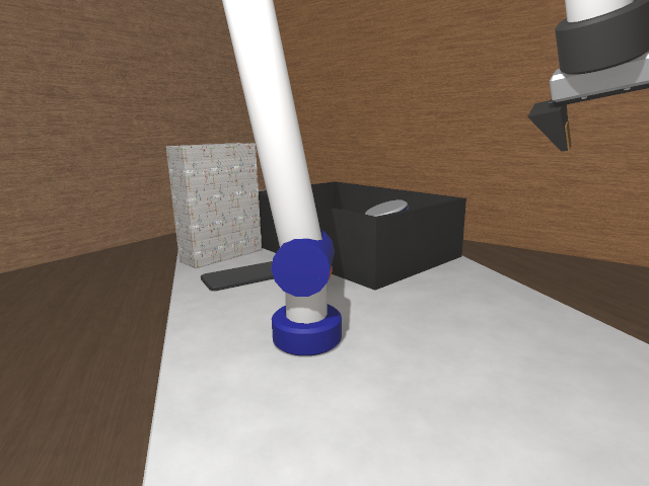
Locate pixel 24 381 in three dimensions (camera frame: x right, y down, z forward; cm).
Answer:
(-115.4, 53.3, 157.8)

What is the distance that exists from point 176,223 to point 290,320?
1.363 feet

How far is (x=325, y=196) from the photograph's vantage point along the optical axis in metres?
1.049

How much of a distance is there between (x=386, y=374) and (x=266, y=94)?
32.0 centimetres

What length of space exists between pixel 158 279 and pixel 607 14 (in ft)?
8.714

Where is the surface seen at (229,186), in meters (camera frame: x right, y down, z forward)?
(-0.187, -0.111, 0.808)

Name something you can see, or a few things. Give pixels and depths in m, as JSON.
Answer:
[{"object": "phone", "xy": [237, 276], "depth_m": 0.715}, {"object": "box", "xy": [214, 201], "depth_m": 0.789}]

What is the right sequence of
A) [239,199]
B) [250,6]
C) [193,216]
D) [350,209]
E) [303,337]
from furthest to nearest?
[350,209], [239,199], [193,216], [303,337], [250,6]

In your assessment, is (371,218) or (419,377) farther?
(371,218)

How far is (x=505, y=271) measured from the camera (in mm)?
2665

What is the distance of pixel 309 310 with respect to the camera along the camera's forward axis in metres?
0.479

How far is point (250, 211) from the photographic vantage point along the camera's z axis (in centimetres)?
85.7

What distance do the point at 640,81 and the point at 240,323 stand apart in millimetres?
513

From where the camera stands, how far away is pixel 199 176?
0.757 meters

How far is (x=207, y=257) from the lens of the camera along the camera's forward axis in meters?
0.800

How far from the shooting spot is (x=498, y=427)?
36.1 cm

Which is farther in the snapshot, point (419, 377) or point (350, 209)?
point (350, 209)

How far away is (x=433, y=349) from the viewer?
1.601 feet
